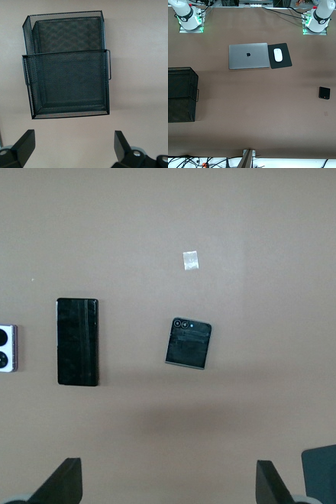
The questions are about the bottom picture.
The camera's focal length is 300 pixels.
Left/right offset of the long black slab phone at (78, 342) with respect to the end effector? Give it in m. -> left 0.186
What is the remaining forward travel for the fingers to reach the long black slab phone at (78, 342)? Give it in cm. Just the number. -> 36.4
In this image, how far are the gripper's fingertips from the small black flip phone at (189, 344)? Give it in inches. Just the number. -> 14.6
